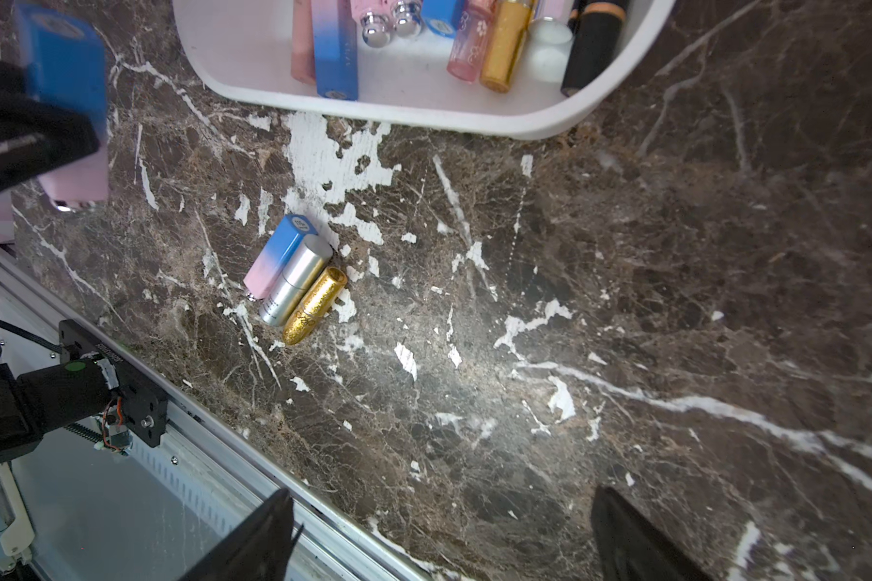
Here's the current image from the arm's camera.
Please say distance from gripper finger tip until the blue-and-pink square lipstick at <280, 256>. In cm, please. 20.3 centimetres
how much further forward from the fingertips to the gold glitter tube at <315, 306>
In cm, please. 14.7 centimetres
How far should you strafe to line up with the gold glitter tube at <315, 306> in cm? Left: 9.5 centimetres
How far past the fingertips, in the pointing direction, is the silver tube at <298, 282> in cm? 15.2 centimetres
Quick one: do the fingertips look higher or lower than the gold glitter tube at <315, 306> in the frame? Lower
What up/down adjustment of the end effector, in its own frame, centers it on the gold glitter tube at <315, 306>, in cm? Down: 2.9 centimetres
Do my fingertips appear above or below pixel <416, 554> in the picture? Above
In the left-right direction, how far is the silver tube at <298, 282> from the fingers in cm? Left: 10.6 centimetres
